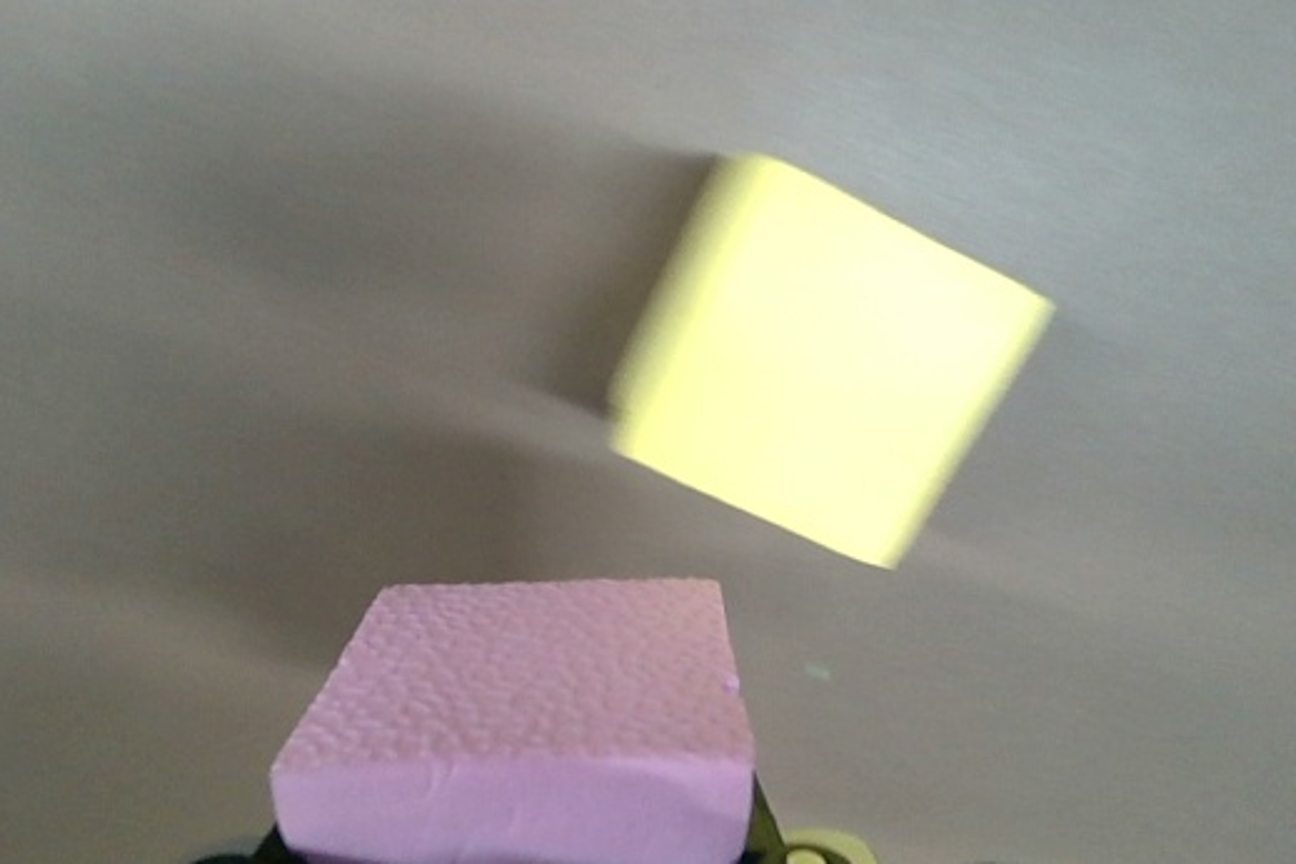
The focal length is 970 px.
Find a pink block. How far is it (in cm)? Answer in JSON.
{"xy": [510, 782], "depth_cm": 11.3}
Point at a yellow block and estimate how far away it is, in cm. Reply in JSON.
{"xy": [822, 358], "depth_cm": 17.9}
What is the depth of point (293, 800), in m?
0.116
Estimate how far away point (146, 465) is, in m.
0.253
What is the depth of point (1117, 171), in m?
0.224
